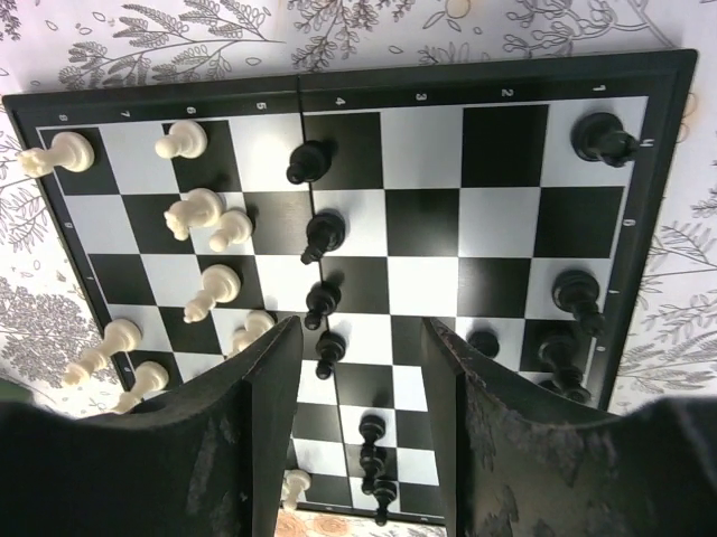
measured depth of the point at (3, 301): 0.281 m
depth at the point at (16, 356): 0.305 m
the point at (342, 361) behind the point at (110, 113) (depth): 0.044 m
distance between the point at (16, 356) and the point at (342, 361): 0.244 m
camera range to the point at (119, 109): 0.189 m
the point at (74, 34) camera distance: 0.194 m
